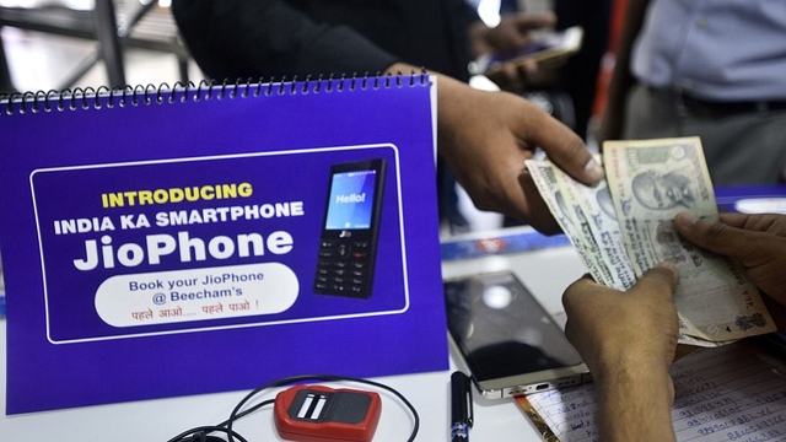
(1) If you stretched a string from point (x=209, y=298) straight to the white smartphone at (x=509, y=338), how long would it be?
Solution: 21.3 cm
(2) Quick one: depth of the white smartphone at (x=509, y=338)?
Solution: 73.1 cm
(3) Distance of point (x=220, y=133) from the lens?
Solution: 67.7 cm
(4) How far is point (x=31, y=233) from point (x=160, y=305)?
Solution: 9.6 cm
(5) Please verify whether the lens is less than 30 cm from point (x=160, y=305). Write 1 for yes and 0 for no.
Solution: 0
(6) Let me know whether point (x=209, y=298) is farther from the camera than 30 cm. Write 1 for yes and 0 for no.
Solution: 1
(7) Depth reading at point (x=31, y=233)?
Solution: 67.5 cm
